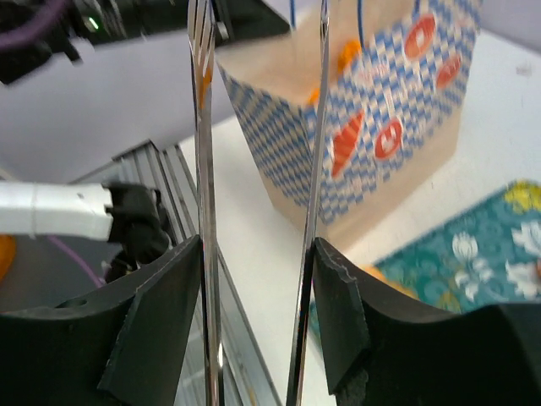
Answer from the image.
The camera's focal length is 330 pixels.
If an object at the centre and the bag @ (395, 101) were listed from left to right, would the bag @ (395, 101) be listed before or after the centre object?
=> after
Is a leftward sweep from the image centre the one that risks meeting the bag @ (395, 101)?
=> no
